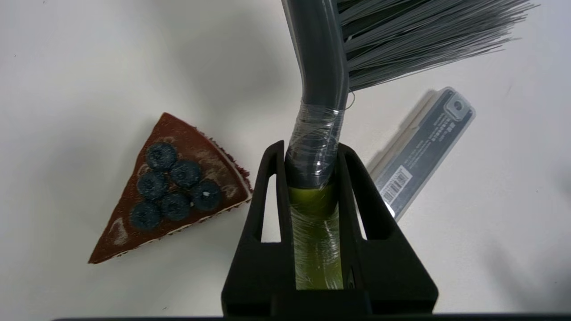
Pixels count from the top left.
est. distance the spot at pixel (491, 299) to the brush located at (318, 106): 0.236 meters
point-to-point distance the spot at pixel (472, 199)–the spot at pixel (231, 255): 0.199 meters
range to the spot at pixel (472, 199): 0.237 meters
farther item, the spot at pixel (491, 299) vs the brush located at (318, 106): The spot at pixel (491, 299)
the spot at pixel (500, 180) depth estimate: 0.244 meters
